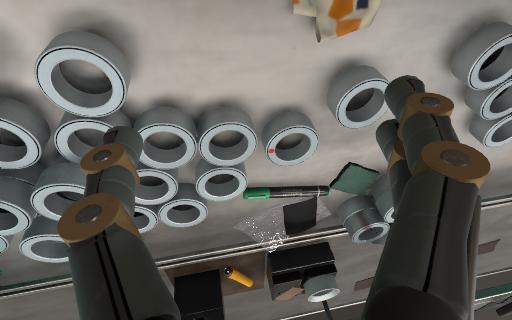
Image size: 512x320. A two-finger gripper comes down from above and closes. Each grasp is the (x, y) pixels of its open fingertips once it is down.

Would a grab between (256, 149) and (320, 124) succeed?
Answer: Yes

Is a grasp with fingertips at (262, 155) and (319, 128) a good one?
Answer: Yes

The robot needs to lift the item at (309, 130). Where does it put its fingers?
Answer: [[255, 149], [320, 122]]

